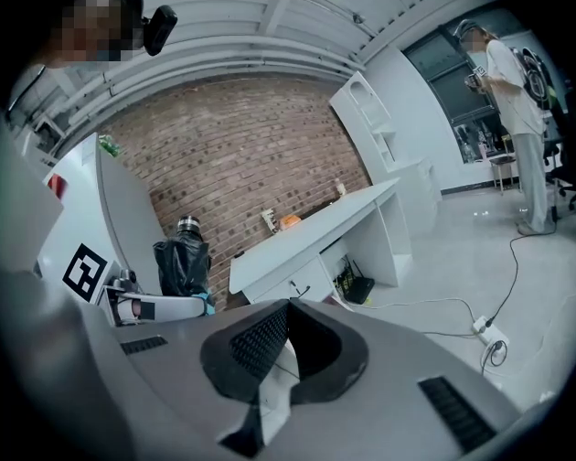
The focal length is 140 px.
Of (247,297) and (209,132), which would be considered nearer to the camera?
(247,297)

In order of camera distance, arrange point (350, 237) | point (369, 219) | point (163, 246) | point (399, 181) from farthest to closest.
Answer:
1. point (399, 181)
2. point (350, 237)
3. point (369, 219)
4. point (163, 246)

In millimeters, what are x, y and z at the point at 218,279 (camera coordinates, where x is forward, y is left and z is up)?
(887, 486, -345)

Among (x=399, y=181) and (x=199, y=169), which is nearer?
(x=199, y=169)

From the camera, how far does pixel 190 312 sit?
131 millimetres

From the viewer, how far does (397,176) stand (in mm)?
1188

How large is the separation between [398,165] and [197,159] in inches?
80.49

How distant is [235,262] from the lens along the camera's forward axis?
751 millimetres

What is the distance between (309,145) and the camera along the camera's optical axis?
122.2 centimetres

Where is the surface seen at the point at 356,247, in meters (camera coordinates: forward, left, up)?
(1.025, -0.541, -0.135)

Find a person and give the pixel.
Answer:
[513,106]

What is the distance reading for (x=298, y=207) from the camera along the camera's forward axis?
114.7 cm

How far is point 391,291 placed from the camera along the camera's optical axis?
81.1 centimetres

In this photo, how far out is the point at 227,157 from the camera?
0.928m

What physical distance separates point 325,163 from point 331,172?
0.372 ft

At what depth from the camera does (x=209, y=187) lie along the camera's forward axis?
0.881 metres

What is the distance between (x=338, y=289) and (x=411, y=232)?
44.43 inches

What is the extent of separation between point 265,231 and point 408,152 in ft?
7.832

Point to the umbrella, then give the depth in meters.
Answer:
(184,263), 0.151 meters
